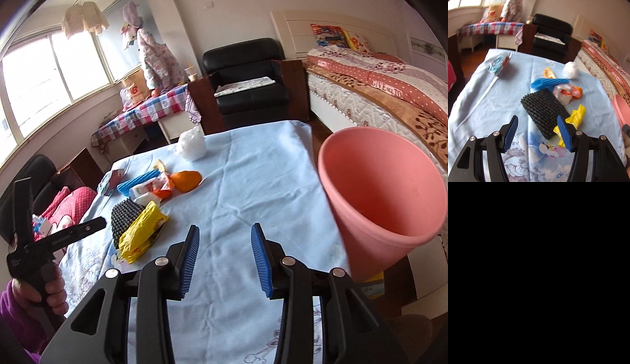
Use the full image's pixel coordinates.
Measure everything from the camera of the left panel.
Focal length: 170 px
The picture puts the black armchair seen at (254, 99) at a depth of 1183 millimeters.
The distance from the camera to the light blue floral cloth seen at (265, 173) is 263 millimeters.
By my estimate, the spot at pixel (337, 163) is 238 millimeters from the camera.
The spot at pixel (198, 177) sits 288 millimeters from the camera.
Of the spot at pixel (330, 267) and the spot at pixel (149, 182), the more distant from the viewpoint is the spot at pixel (149, 182).
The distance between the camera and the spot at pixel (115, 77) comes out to 1717 millimeters.
